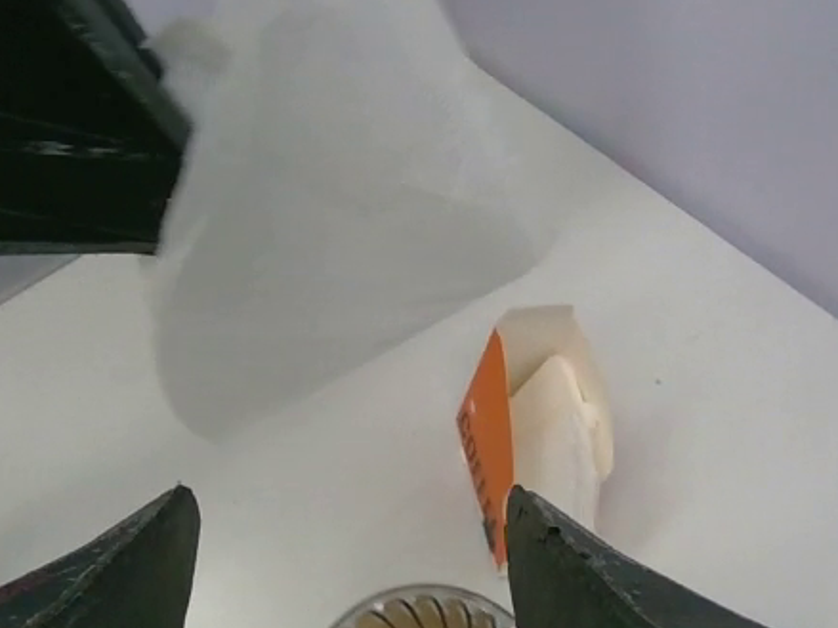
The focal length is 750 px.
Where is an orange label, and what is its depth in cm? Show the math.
Pixel: (481, 417)
Edge pixels: (479, 362), (492, 557)
Span in pixels = √((492 - 479)² + (557 - 362)²) = 195 px
Physical span ≈ 14.1 cm
Depth = focal length × physical span / span in pixels = 750 × 14.1 / 195 = 54.2 cm
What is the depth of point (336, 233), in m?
0.164
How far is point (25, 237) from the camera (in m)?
0.155
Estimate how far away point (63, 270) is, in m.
0.683
